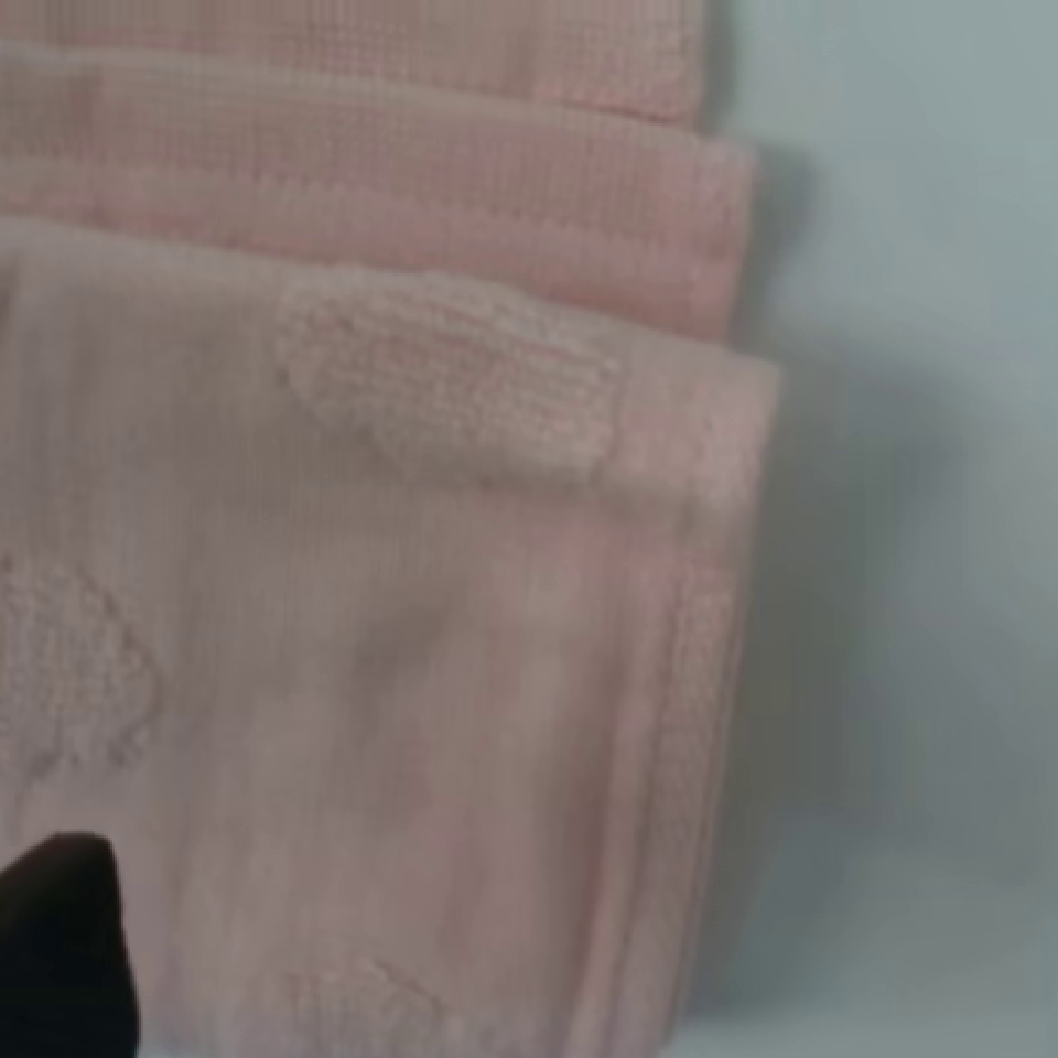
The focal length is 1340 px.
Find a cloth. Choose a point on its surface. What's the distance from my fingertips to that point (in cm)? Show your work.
Where the fingertips would meet: pixel (585, 867), depth: about 12.0 cm
Cloth: pixel (589, 210), depth: about 17.6 cm
Forward = object depth - fingertip depth = 17.6 - 12.0 = 5.6 cm
Right of the fingertips: about 0.2 cm
Down from the fingertips: about -7.2 cm
Straight-line distance = sqrt(forward^2 + right^2 + down^2) = sqrt(5.6^2 + 0.2^2 + (-7.2)^2) = 9.1 cm
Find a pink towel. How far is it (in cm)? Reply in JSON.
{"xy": [320, 585], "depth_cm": 17.8}
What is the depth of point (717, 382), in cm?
16.3
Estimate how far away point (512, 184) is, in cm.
17.5
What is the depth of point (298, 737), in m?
0.182
